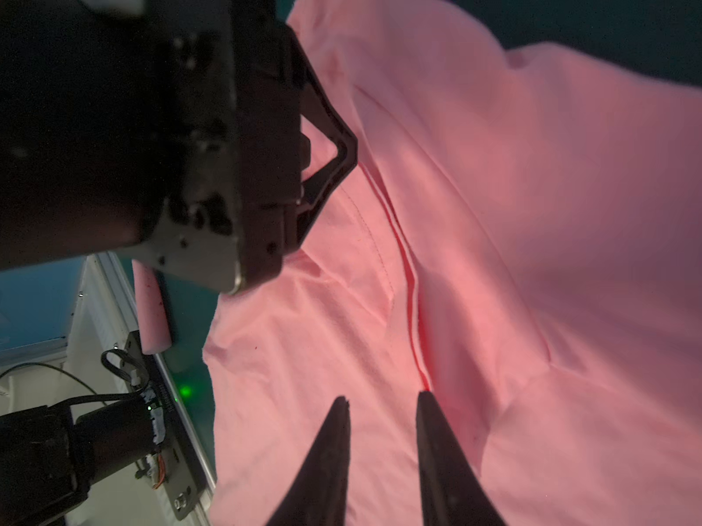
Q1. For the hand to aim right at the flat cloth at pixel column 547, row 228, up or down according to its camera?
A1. Up.

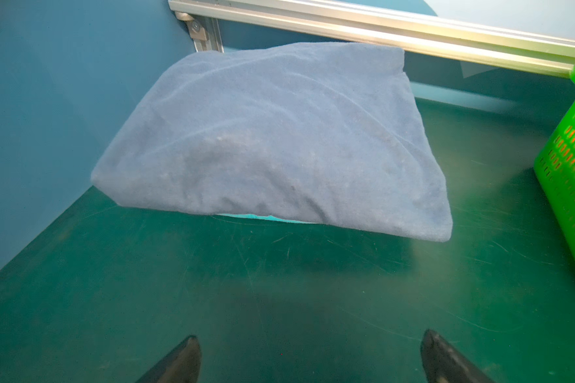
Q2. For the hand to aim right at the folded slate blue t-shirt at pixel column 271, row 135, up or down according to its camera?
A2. Up.

